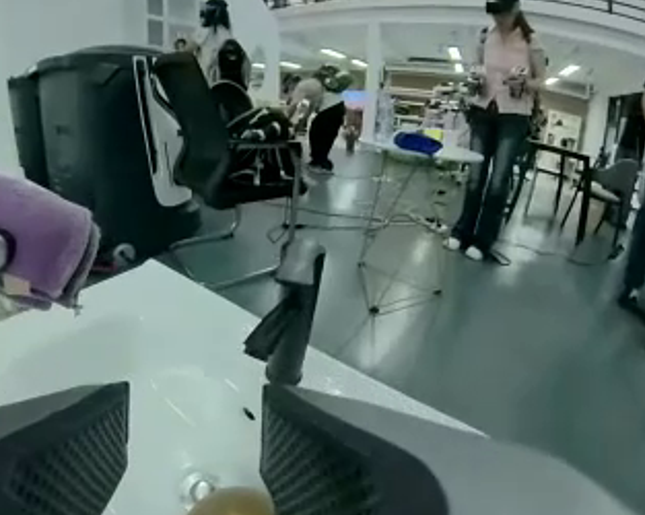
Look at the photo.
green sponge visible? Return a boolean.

false

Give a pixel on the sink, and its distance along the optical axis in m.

(143,326), 0.41 m

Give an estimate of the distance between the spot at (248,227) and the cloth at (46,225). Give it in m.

Straight line: 1.90 m.

